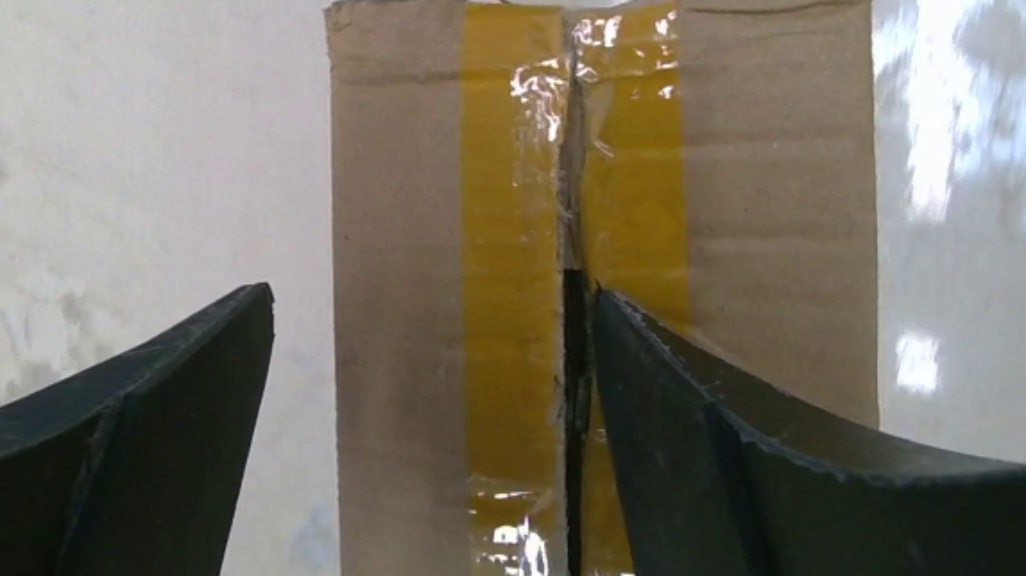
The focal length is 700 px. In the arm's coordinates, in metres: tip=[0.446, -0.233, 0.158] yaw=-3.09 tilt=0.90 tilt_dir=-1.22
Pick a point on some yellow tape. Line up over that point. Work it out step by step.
Yellow tape: at (516, 68)
Going straight down, the gripper lands at: (431, 304)
Error right in the image ≈ 0.019 m
Error up in the image ≈ 0.049 m
Image right, in the arm's axes = (cos(yaw), sin(yaw)) = (cos(-3.09), sin(-3.09)) = (-0.999, -0.052)
Image up, in the arm's axes = (-sin(yaw), cos(yaw)) = (0.052, -0.999)
Move = error right × image right + error up × image up = 0.019 × (-0.999, -0.052) + 0.049 × (0.052, -0.999) = (-0.016, -0.050) m
Goal = tip + move = (0.446, -0.233) + (-0.016, -0.050) = (0.430, -0.283) m
Length of the move = √((-0.016)² + (-0.050)²) = 0.052 m
Lined up already (within 0.02 m)? 0.052 ≥ 0.02, so no
